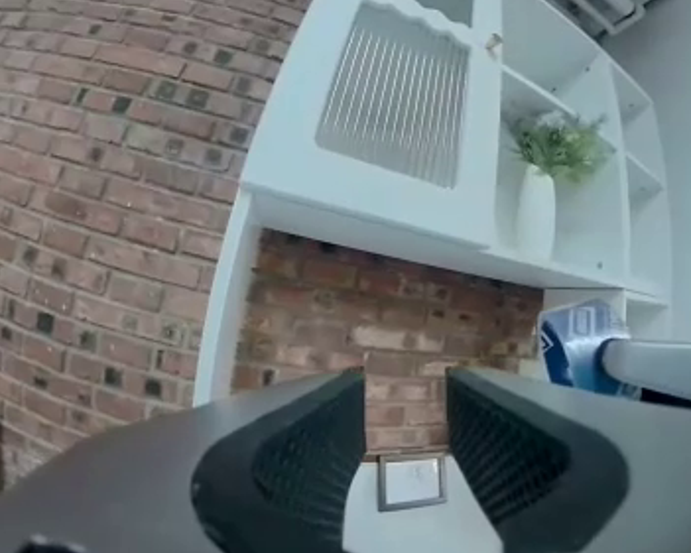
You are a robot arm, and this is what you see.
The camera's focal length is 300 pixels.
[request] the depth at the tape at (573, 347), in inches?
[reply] Roughly 6.3 inches.
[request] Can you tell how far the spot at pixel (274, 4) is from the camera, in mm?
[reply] The depth is 585 millimeters.
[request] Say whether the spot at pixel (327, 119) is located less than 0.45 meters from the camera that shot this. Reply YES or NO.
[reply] YES.
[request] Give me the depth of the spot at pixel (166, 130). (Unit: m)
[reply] It's roughly 0.553 meters from the lens.
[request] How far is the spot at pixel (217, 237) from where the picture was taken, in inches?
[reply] Somewhere near 23.1 inches.
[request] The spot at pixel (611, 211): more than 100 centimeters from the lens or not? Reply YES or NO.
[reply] NO.
